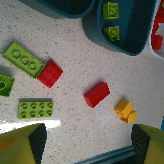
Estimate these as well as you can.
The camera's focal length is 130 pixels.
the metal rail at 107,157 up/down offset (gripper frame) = Down: 33.1 cm.
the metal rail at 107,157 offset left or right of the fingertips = Right: 6.1 cm.
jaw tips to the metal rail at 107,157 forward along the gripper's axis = 19.7 cm.
